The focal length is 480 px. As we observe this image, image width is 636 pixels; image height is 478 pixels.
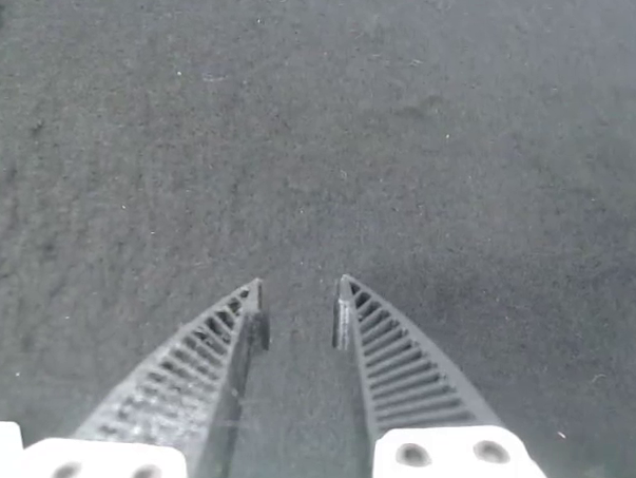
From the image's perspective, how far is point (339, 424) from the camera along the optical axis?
16.2cm

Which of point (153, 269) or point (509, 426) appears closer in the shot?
point (509, 426)

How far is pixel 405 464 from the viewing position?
76 millimetres

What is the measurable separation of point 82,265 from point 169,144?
61mm

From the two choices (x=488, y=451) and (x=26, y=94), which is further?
(x=26, y=94)

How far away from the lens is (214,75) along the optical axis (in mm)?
217

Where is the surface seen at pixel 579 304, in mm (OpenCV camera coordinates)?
(94, 24, 175)

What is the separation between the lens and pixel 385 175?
19.6cm

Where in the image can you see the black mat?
[453,115]

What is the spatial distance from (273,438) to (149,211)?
10.0 centimetres

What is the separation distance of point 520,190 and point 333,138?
0.078m

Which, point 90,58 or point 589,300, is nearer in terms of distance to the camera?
point 589,300

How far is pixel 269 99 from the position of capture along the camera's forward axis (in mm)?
212

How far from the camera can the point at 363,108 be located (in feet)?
0.683

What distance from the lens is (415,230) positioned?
0.613ft

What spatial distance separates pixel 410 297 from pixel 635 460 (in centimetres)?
8.7

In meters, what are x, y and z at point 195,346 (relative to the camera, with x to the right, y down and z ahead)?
(-0.026, 0.023, 0.104)

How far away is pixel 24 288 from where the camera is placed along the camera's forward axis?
18.4 cm
